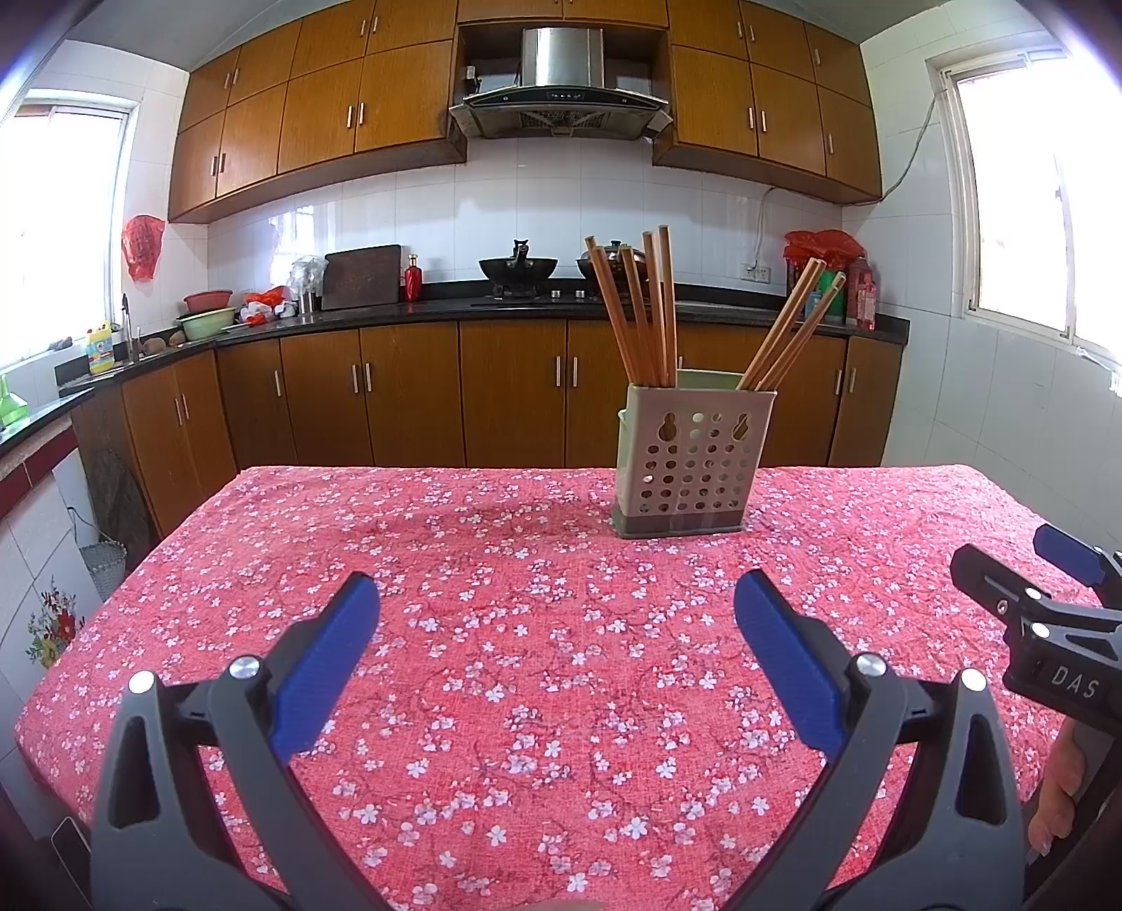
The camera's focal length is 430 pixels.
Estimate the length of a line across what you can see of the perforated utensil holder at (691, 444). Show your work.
Actual size ≈ 15.6 cm
Edges: (687, 534), (699, 371)
Apparent size = √((699 − 687)² + (534 − 371)²) = 163 px
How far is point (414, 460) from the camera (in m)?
1.65
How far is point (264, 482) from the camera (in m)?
0.46
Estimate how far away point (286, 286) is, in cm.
182.9
